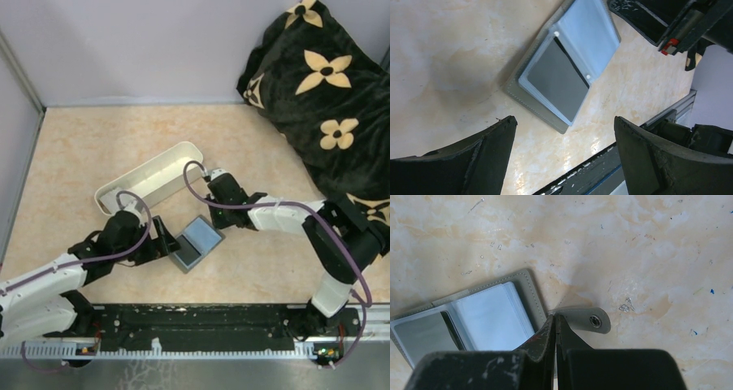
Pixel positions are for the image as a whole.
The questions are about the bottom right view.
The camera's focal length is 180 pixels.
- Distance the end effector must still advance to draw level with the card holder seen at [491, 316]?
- 6 mm
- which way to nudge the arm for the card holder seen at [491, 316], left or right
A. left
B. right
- A. left
